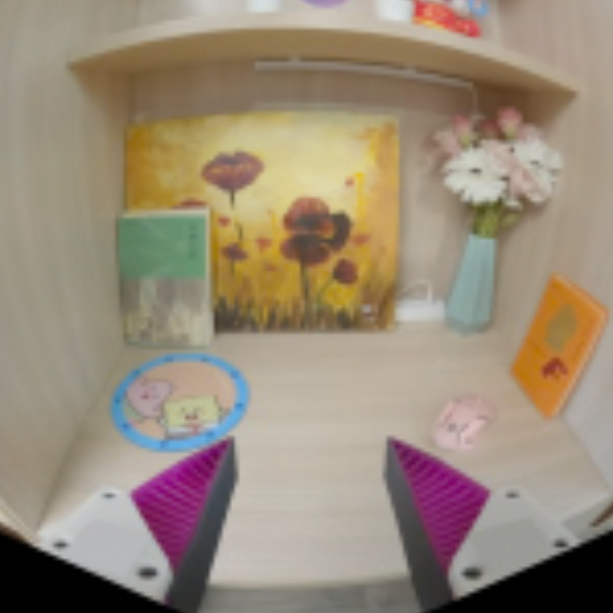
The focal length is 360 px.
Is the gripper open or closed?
Open
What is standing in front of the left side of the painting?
A green and grey book
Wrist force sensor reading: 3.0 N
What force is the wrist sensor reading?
The wrist force sensor reads 3.0 N.
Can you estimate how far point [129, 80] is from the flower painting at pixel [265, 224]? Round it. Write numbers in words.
Forty centimetres
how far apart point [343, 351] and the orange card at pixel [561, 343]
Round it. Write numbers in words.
Thirty-seven centimetres
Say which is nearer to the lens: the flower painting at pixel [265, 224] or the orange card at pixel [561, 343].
The orange card
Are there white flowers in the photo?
Yes, there are.
